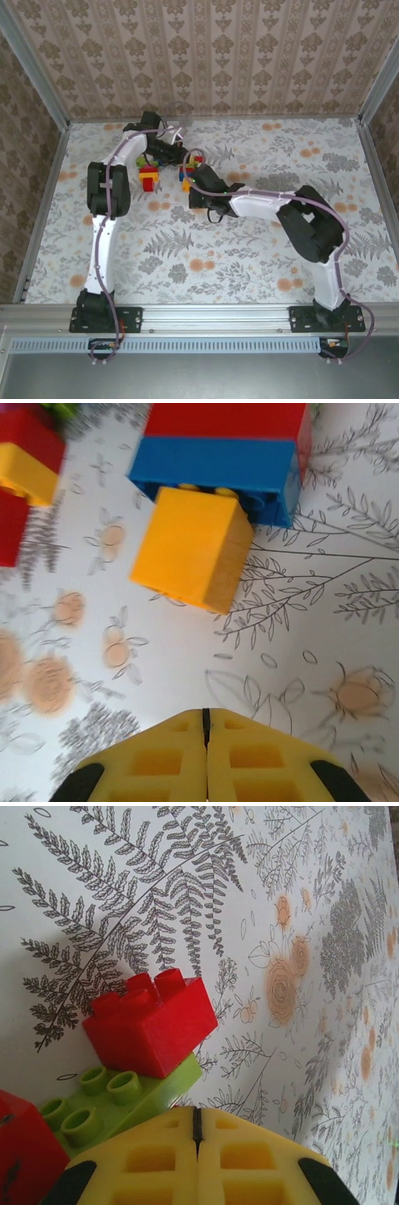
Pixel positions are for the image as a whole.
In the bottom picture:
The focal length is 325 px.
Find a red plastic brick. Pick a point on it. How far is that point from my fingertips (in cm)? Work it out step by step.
Where the fingertips would meet: pixel (196, 1124), depth ≈ 9.4 cm
Red plastic brick: pixel (151, 1026), depth ≈ 9.1 cm
Forward = object depth - fingertip depth = 9.1 - 9.4 = -0.3 cm
Right of the fingertips ≈ -1.3 cm
Down from the fingertips ≈ -2.9 cm
Distance = √(forward² + right² + down²) = √((-0.3)² + (-1.3)² + (-2.9)²) = 3.2 cm
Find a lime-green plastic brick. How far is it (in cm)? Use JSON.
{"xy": [121, 1101], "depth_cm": 8.9}
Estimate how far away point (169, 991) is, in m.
0.103
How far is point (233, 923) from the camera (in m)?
0.180
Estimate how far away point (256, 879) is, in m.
0.200
